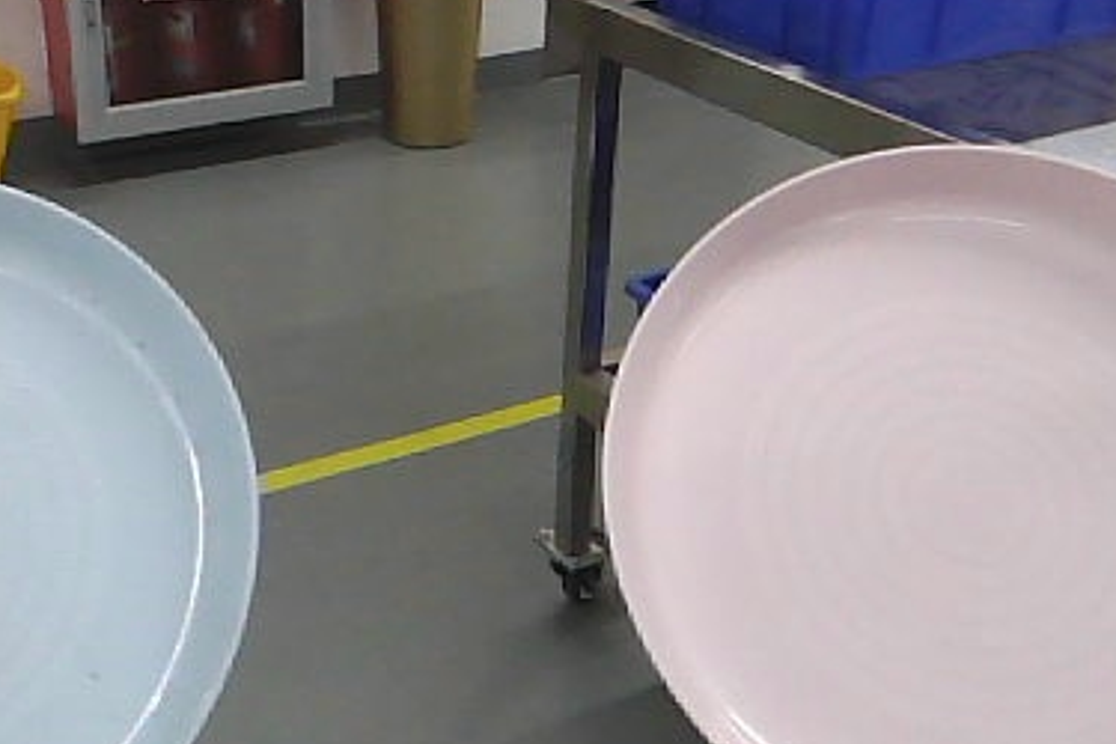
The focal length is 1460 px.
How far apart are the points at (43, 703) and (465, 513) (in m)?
2.01
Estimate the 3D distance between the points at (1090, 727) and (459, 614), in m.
1.78
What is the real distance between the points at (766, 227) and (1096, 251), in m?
0.09
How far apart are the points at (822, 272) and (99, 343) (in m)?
0.19
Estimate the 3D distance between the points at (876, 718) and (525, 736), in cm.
158.5
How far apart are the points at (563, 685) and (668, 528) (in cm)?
167.1
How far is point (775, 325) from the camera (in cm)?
39.1
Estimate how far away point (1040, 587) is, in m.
0.36
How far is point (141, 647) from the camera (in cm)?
35.0
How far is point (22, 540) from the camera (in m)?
0.36
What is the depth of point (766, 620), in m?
0.36
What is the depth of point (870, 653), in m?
0.36
